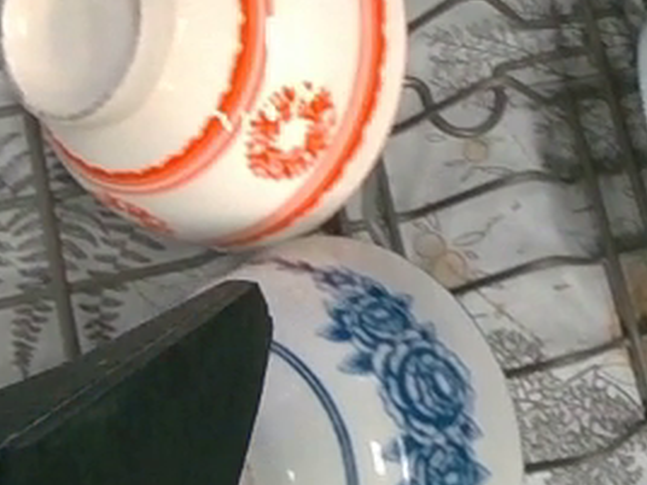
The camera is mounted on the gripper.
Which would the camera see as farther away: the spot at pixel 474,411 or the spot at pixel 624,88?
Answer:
The spot at pixel 624,88.
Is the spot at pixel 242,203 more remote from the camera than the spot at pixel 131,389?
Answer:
Yep.
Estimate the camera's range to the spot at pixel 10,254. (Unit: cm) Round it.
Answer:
About 35 centimeters.
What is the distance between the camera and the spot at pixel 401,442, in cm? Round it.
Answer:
About 24 centimeters.
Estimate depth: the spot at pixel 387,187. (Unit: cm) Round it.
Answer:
About 35 centimeters.
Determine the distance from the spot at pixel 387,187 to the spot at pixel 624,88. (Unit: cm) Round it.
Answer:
About 9 centimeters.
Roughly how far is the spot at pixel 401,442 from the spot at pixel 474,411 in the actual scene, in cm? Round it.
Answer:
About 2 centimeters.
